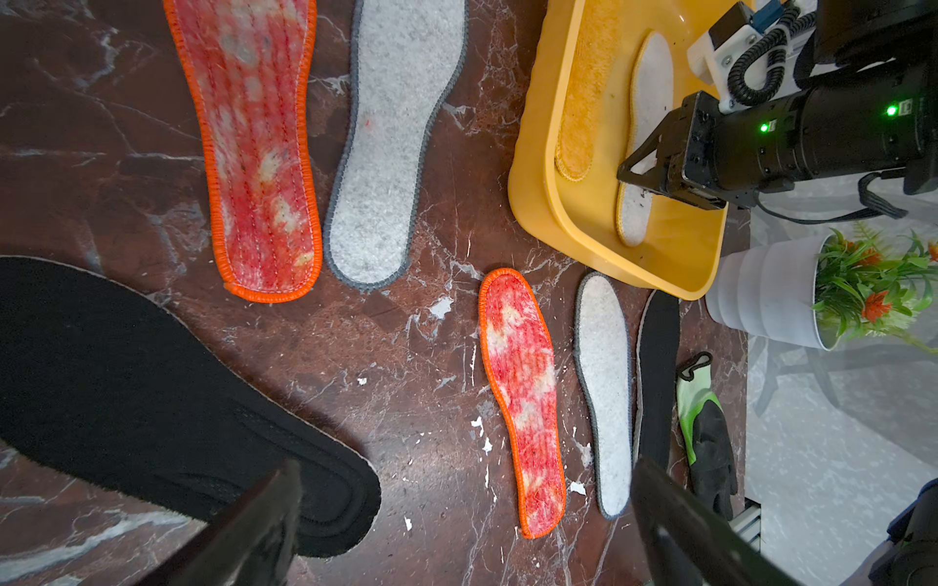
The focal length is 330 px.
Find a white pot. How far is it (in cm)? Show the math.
Location: (760, 296)
Opposite edges: (767, 246), (772, 339)
Size in pixels = √((772 - 767)² + (339 - 246)²) = 93 px
Actual size ≈ 11.0 cm
Distance from the camera = focal length · actual size / size in pixels = 330 · 11.0 / 93 = 39.0 cm
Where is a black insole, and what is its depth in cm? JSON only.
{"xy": [125, 408], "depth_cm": 16.7}
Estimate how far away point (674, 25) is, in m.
0.40
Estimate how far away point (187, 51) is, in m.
0.17
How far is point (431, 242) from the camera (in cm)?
25.7
